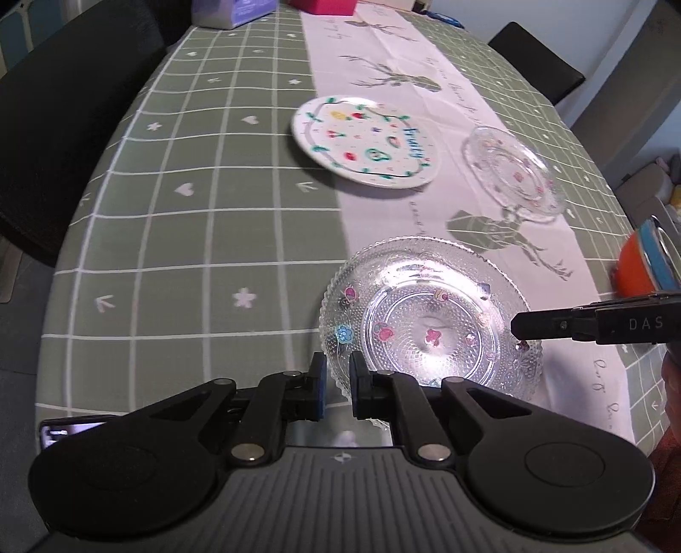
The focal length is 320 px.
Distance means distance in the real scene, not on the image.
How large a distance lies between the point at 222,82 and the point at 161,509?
40.1cm

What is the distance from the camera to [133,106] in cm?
25.9

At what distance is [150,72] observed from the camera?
1.071 feet

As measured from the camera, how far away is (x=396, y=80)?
1.274 feet

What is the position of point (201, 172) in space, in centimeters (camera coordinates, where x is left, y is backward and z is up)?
(11.5, -23.4, 9.3)

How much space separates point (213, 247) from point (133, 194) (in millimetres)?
93

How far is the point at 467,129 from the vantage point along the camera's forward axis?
1.190 ft

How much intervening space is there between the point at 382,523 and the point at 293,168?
10.21 inches

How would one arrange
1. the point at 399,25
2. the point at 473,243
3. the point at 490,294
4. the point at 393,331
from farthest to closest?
1. the point at 399,25
2. the point at 473,243
3. the point at 490,294
4. the point at 393,331

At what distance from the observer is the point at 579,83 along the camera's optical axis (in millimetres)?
493

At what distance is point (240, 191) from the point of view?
0.23 m

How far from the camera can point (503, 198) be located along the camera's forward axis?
12.09 inches

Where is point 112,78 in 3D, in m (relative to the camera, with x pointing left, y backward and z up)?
(0.278, -0.247, 0.250)

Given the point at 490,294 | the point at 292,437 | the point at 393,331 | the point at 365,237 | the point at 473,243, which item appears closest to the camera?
the point at 292,437

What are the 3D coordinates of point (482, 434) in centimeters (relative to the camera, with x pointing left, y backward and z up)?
(-3.2, -6.2, -3.4)

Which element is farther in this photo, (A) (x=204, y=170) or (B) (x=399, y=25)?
(B) (x=399, y=25)

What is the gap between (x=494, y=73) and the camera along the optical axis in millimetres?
554

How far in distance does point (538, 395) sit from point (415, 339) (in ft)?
0.41

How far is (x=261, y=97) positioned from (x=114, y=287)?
252mm

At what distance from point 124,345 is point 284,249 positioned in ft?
0.42

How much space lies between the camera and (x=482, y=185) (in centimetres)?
30.8

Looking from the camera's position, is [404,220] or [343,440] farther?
[404,220]

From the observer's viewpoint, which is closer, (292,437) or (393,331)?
(292,437)
